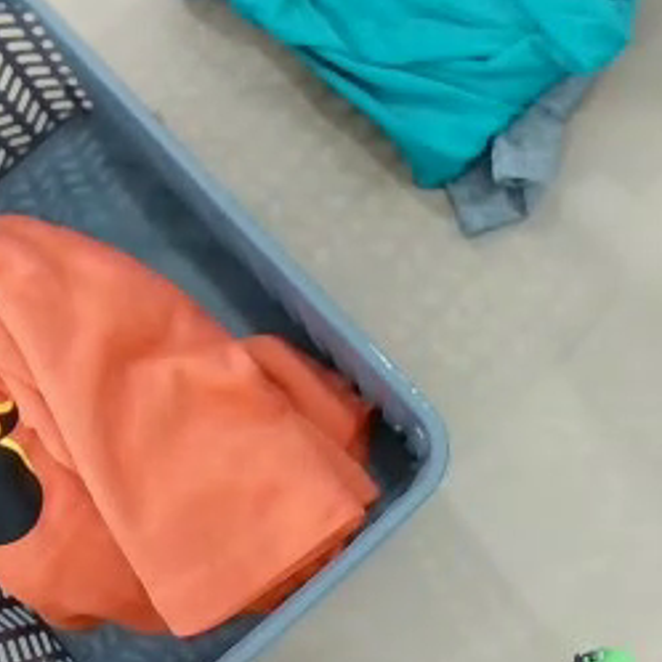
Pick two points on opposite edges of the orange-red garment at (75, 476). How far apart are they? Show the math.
Actual size ≈ 15.8 cm
Edges: (10, 593), (181, 290)
Size in pixels = sqrt((181 - 10)^2 + (593 - 290)^2) = 348 px
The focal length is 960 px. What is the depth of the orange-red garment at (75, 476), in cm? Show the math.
Distance = focal length * actual size / size in pixels = 960 * 15.8 / 348 = 43.6 cm
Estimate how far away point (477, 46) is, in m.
0.444
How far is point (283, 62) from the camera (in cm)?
51.8
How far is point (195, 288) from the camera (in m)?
0.498
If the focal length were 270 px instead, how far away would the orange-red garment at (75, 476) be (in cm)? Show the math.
Distance = focal length * actual size / size in pixels = 270 * 15.8 / 348 = 12.3 cm
